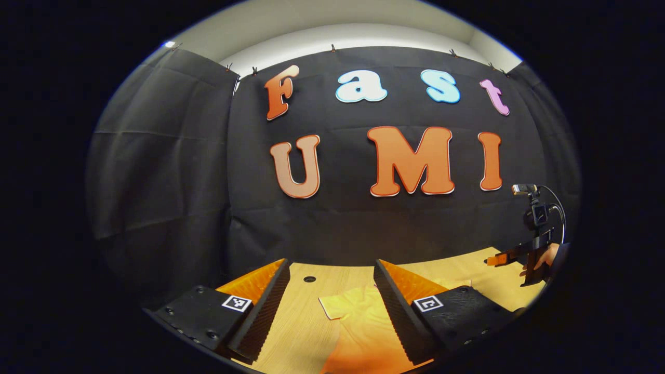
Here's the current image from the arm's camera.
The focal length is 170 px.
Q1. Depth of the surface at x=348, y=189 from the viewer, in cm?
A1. 71.0

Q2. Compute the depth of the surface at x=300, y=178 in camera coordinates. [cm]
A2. 75.8

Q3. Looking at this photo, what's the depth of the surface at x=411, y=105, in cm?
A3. 61.2

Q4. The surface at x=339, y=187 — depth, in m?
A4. 0.716

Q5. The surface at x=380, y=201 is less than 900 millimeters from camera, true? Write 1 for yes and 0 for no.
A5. 1

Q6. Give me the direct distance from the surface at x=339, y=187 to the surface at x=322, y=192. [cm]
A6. 8.0

